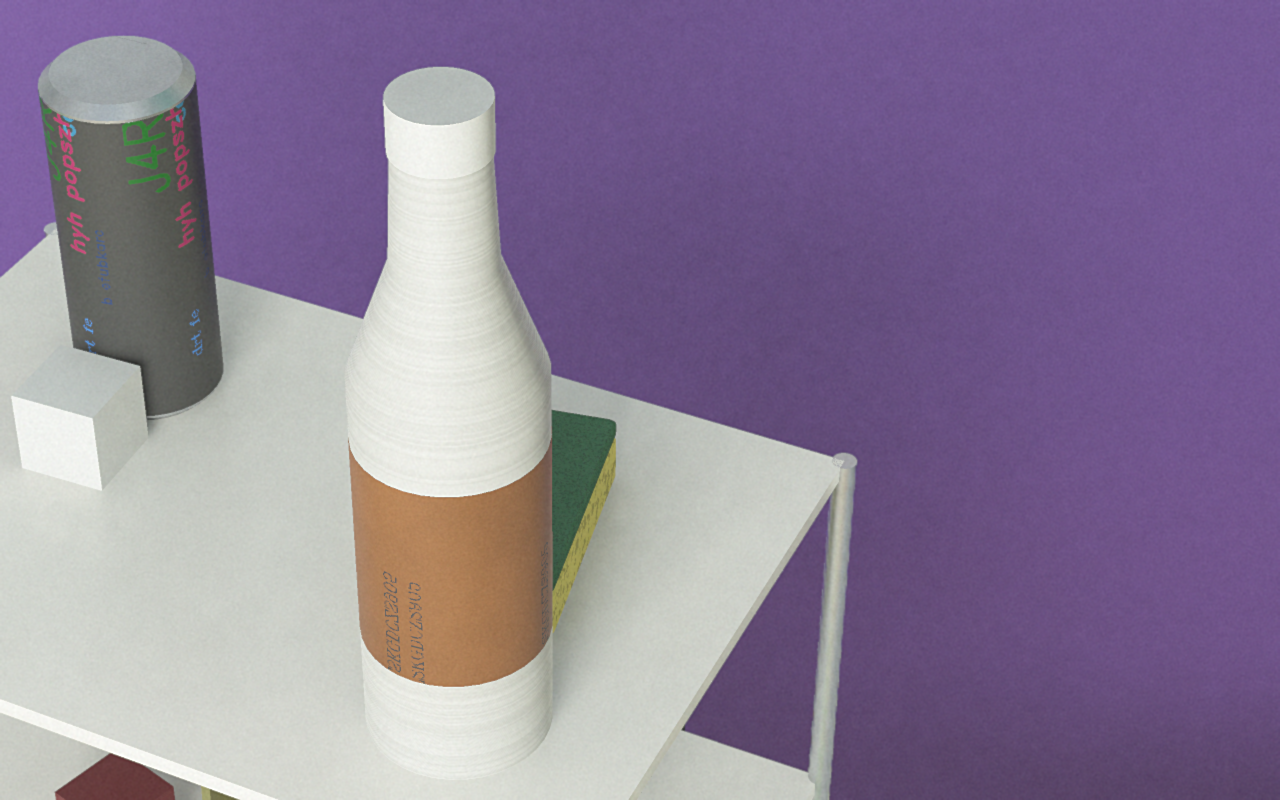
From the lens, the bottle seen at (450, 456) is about 78.5cm away.
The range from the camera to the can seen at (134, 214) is 94.5cm.
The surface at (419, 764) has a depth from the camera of 86.3cm.
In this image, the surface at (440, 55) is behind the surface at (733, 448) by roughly 43.7cm.
